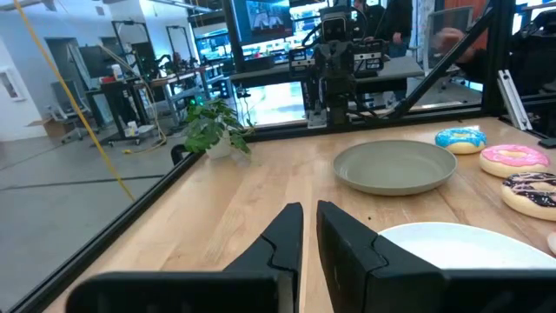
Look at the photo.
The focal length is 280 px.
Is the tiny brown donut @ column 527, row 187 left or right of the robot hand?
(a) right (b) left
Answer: (a)
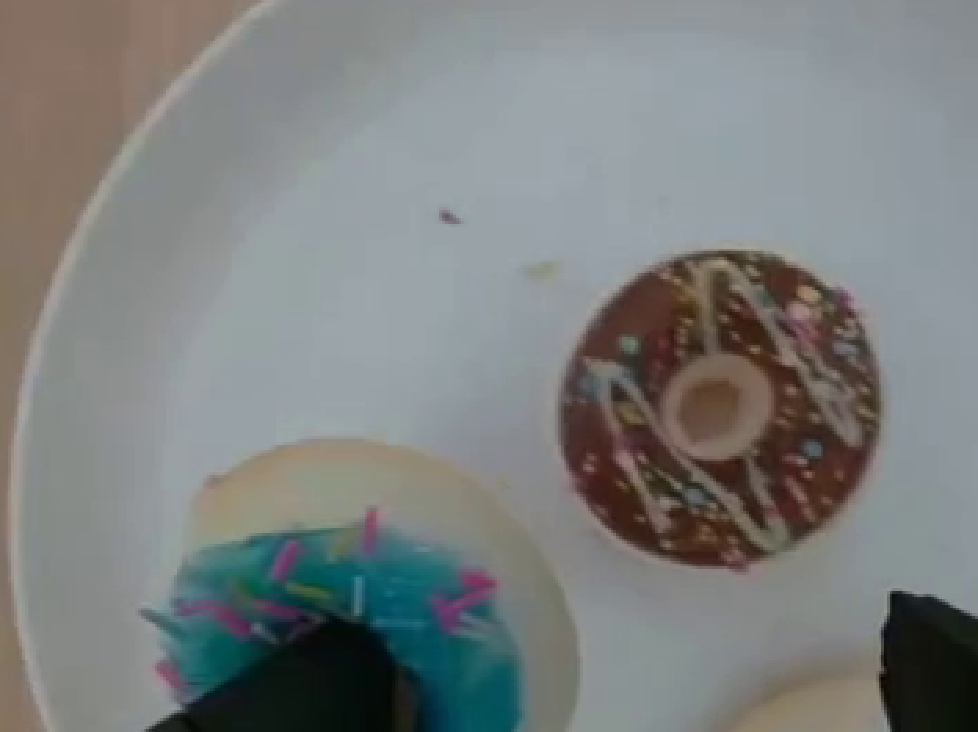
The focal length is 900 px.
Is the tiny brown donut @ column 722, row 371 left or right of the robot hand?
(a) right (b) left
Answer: (a)
